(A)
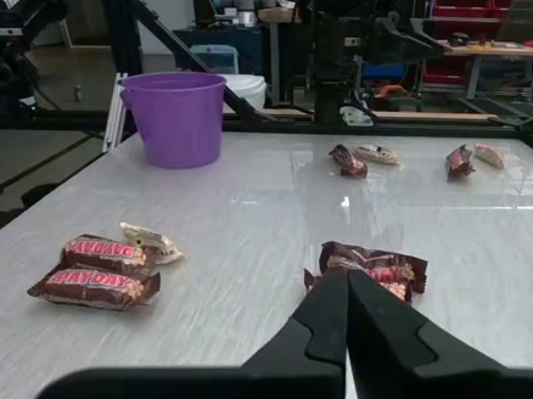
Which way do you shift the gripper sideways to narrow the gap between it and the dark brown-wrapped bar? left
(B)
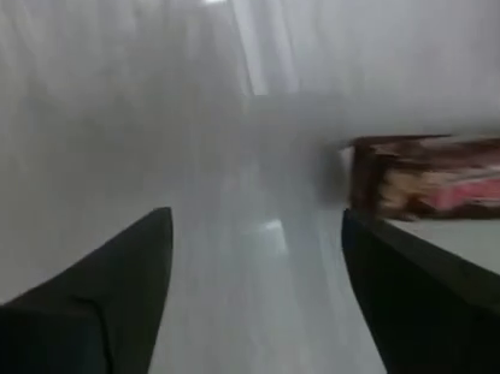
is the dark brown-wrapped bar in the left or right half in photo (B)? right
